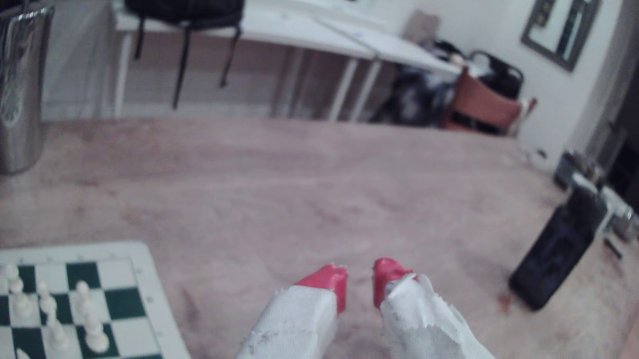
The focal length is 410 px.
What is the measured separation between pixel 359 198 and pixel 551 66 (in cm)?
219.4

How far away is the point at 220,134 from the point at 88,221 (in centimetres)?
25.1

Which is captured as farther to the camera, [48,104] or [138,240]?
[48,104]

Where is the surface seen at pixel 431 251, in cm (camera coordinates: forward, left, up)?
(48.9, -11.7, -7.8)

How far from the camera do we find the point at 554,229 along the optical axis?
0.431m

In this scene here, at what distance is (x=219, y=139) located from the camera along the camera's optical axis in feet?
1.744

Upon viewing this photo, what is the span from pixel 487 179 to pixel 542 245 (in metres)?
0.307

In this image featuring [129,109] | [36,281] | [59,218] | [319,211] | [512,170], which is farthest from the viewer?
[129,109]

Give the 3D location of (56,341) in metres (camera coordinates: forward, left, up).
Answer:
(0.221, 0.218, -0.120)

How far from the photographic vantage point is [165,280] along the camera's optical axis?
32.3cm

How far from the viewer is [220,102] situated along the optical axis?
2.113 m

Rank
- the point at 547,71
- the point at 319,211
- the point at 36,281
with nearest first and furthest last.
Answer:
1. the point at 36,281
2. the point at 319,211
3. the point at 547,71

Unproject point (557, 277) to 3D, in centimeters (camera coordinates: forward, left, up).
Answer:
(42.8, -27.5, -11.1)

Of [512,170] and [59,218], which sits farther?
[512,170]

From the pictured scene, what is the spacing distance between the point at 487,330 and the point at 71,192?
1.563ft

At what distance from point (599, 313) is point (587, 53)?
2.022 m

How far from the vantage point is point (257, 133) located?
0.575 metres

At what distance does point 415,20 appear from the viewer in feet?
7.239

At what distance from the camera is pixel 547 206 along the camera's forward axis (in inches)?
29.12

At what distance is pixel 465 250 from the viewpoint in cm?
51.5

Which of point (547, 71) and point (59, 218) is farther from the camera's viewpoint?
point (547, 71)

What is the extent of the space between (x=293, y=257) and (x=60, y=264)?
0.240m

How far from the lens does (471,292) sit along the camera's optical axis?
0.447 metres
